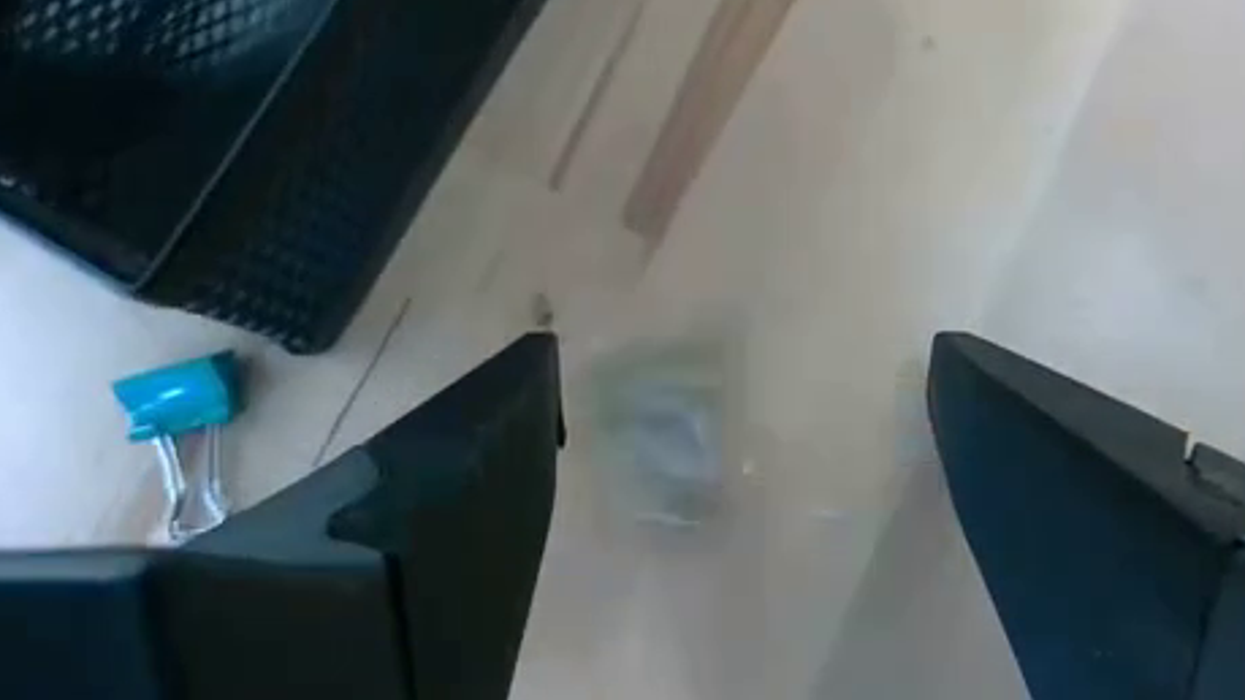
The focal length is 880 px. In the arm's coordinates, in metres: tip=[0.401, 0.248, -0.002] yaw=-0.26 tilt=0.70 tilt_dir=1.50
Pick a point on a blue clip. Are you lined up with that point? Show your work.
Blue clip: at (172, 397)
Spot straight below the gripper: (769, 387)
Offset right in the image ≈ -0.084 m
Offset up in the image ≈ -0.001 m
Image right, in the arm's axes = (cos(yaw), sin(yaw)) = (cos(-0.26), sin(-0.26)) = (0.966, -0.257)
Image up, in the arm's axes = (-sin(yaw), cos(yaw)) = (0.257, 0.966)
Move = offset right * image right + offset up * image up = -0.084 * (0.966, -0.257) + (-0.001) * (0.257, 0.966) = (-0.081, 0.021) m
New position = tip + move = (0.401, 0.248) + (-0.081, 0.021) = (0.320, 0.269) m
Length of the move = sqrt((-0.081)^2 + 0.021^2) = 0.084 m
Lined up (within 0.02 m)? 0.084 >= 0.02, so no
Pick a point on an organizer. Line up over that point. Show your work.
Organizer: at (221, 85)
Spot straight below the gripper: (769, 387)
Offset right in the image ≈ -0.085 m
Offset up in the image ≈ 0.049 m
Image right, in the arm's axes = (cos(yaw), sin(yaw)) = (cos(-0.26), sin(-0.26)) = (0.966, -0.257)
Image up, in the arm's axes = (-sin(yaw), cos(yaw)) = (0.257, 0.966)
Move = offset right * image right + offset up * image up = -0.085 * (0.966, -0.257) + 0.049 * (0.257, 0.966) = (-0.070, 0.069) m
New position = tip + move = (0.401, 0.248) + (-0.070, 0.069) = (0.331, 0.317) m
Length of the move = sqrt((-0.070)^2 + 0.069^2) = 0.098 m
Lined up before the move (within 0.02 m)? 0.098 >= 0.02, so no
